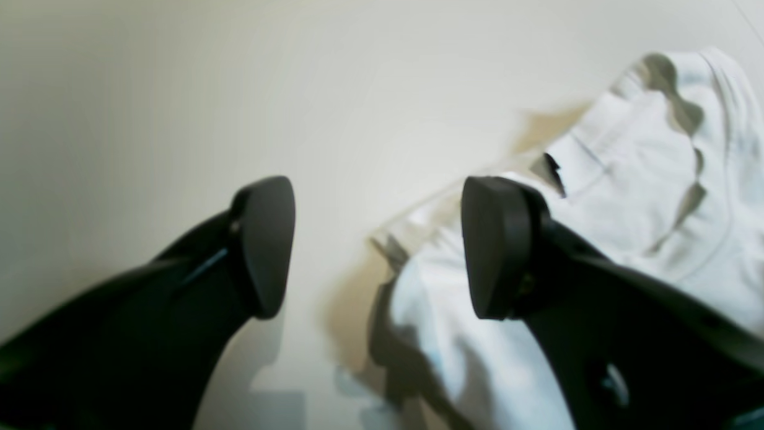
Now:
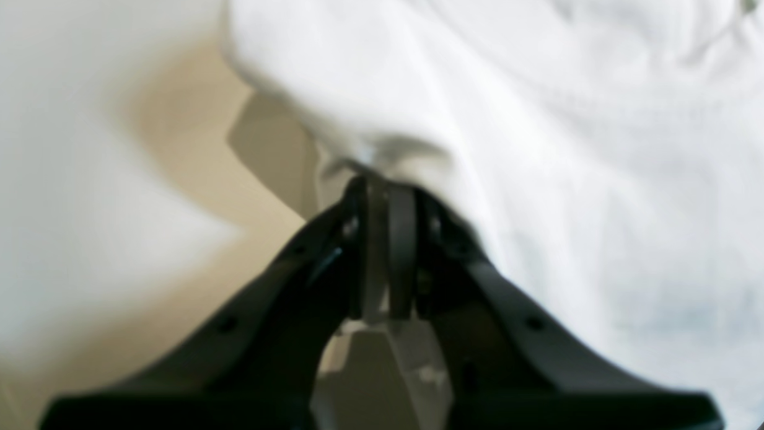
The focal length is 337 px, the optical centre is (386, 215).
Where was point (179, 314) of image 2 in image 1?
[343, 413]
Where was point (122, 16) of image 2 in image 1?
[304, 229]
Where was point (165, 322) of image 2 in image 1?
[335, 418]
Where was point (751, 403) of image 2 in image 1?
out of view
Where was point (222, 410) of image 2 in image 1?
on the gripper
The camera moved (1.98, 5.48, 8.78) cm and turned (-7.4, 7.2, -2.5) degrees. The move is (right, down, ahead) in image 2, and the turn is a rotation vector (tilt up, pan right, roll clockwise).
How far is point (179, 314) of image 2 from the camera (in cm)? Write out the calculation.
Same point in image 1: (343, 413)
Lens distortion: small
Without the rotation = (343, 413) rotated by (7.4, -7.2, 2.5) degrees = (296, 359)
Parallax in x = 296 - 179 = 117 px
Pixels from centre = 296 - 386 = -90 px
Depth = (focal length * move right - pixels from centre * move ahead) / parallax = (337 * 1.98 - (-90) * 8.78) / 117 = (667.26 - (-790.2)) / 117 = 1457.46 / 117 = 12.5 cm
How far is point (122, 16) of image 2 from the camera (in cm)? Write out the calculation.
Same point in image 1: (304, 229)
Lens distortion: small
Without the rotation = (304, 229) rotated by (7.4, -7.2, 2.5) degrees = (257, 180)
Parallax in y = 180 - 16 = 164 px
Pixels from centre = 180 - 215 = -35 px
Depth = (focal length * move down - pixels from centre * move ahead) / parallax = (337 * 5.48 - (-35) * 8.78) / 164 = (1846.76 - (-307.3)) / 164 = 2154.06 / 164 = 13.1 cm
